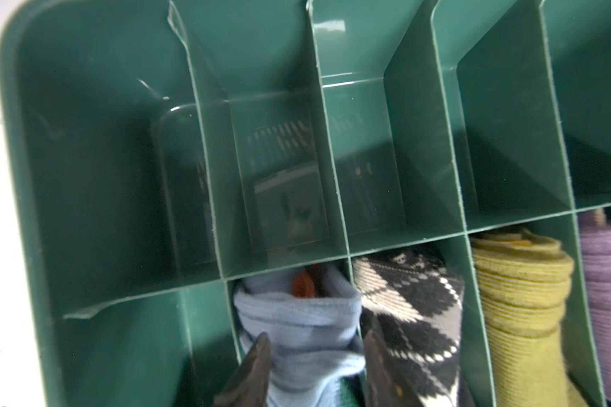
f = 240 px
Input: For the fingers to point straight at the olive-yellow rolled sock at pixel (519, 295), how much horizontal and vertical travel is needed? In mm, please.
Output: right: 94 mm, up: 6 mm
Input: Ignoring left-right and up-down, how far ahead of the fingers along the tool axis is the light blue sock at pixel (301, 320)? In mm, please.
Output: about 10 mm
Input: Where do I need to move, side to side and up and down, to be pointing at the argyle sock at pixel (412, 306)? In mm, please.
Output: right: 43 mm, up: 6 mm
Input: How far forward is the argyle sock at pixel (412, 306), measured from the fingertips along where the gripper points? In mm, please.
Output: about 13 mm
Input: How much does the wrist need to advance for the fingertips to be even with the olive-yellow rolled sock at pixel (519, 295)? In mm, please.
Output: about 18 mm
